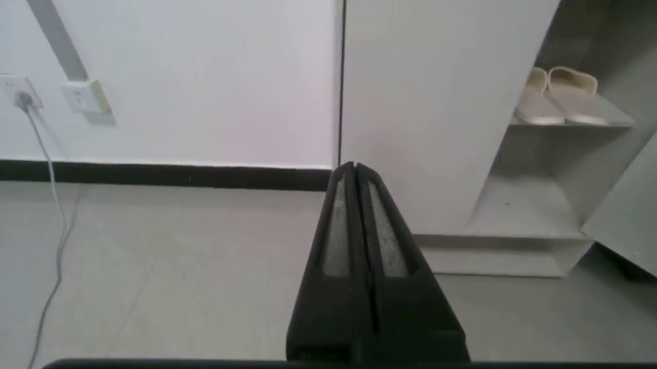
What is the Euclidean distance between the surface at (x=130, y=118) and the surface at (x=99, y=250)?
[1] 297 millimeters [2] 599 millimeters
1
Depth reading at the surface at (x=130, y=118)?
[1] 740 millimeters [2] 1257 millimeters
1
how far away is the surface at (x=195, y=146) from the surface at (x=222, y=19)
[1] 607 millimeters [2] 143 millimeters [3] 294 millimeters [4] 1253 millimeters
3
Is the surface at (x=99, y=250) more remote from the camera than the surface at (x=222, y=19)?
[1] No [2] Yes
2
